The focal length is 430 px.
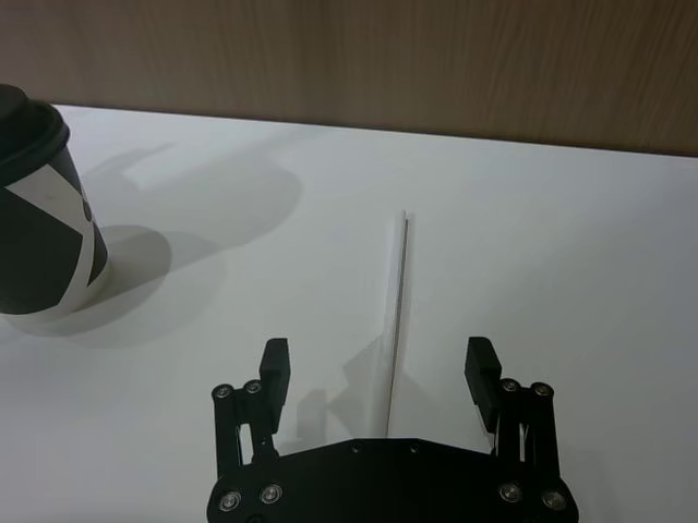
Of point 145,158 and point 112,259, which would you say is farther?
point 145,158

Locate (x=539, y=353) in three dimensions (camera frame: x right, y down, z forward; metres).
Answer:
(0.094, 0.046, 0.212)

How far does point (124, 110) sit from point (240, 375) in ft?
1.213

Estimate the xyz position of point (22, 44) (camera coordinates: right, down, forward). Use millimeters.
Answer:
(-335, -222, 437)

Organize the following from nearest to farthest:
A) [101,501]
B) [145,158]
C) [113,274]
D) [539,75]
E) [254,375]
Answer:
1. [101,501]
2. [254,375]
3. [113,274]
4. [539,75]
5. [145,158]

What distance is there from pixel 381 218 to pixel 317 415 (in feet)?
0.487

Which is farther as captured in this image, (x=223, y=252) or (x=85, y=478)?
(x=223, y=252)

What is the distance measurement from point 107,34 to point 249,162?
0.205m

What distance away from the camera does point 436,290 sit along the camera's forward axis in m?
0.246

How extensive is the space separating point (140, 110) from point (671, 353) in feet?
1.616

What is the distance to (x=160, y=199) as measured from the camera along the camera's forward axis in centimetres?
32.2

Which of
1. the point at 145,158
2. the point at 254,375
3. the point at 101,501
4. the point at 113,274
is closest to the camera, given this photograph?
the point at 101,501

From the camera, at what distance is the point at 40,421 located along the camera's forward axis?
195 millimetres

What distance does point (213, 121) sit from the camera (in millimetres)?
421

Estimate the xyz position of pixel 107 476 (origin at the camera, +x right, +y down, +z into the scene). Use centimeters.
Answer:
(-10.0, 8.9, 17.6)

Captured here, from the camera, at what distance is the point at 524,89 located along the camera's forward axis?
13.07 inches

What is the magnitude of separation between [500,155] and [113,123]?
369 mm

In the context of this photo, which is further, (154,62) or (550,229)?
(154,62)

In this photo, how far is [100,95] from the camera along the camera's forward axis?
45.4 cm

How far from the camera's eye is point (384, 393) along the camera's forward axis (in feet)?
0.651

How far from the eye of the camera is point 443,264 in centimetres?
26.2

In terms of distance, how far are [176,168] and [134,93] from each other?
147 mm

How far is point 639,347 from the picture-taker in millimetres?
213
